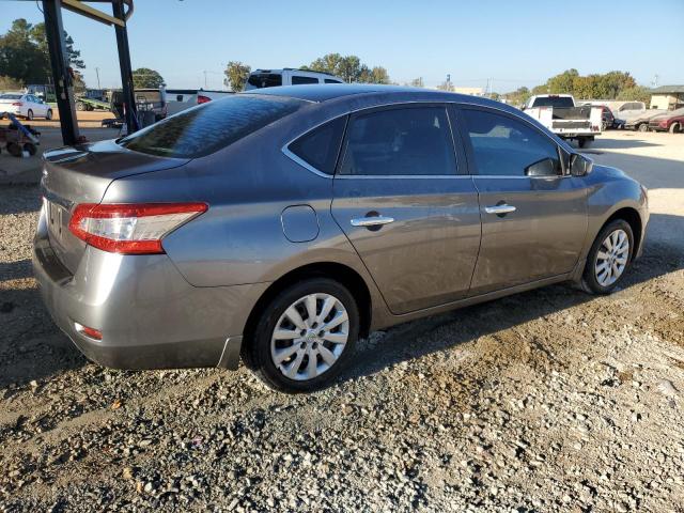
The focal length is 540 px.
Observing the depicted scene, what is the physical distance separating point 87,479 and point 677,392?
10.9ft

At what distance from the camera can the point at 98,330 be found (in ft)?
8.14

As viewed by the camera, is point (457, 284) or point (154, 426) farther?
point (457, 284)

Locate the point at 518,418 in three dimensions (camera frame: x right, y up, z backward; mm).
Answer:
(976, -894, -2961)

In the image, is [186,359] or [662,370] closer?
[186,359]

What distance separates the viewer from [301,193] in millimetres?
2805

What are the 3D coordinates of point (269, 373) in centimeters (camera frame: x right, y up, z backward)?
(-39, -64, -293)

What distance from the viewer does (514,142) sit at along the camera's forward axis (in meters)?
4.03

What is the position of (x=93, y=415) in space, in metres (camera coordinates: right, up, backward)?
(-1.33, -0.85, -2.86)

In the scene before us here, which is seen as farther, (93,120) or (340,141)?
(93,120)

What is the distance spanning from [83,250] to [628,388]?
3.21 meters

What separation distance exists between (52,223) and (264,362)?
140cm

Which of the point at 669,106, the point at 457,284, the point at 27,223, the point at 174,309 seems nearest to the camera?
the point at 174,309

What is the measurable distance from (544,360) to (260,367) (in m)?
1.96

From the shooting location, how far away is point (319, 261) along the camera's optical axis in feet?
9.40

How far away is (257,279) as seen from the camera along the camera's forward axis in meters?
2.67

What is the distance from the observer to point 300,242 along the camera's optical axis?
2.77 metres

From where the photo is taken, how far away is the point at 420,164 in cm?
338

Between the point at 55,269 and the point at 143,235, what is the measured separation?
2.43ft

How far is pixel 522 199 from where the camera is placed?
3.81 meters

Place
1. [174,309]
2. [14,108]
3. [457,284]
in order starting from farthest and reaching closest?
[14,108], [457,284], [174,309]

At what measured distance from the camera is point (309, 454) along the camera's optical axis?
8.57ft

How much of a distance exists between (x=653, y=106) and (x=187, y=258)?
193ft
